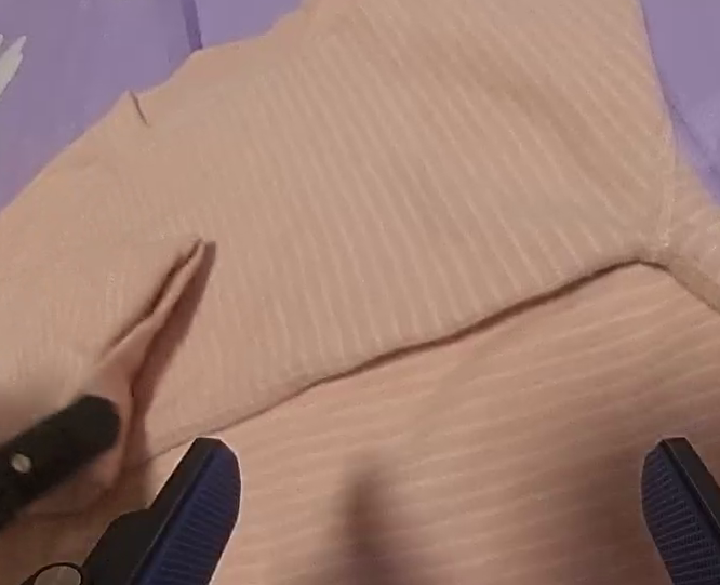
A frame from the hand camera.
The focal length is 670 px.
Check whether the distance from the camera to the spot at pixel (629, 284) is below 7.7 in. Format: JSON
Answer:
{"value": true}
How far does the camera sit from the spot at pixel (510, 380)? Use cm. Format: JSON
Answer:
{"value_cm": 15.9}
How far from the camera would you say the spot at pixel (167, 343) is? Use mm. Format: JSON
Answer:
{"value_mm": 223}
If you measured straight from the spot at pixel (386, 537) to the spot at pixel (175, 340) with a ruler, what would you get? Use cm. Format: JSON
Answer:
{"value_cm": 10.4}
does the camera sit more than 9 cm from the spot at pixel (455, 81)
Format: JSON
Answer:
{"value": true}
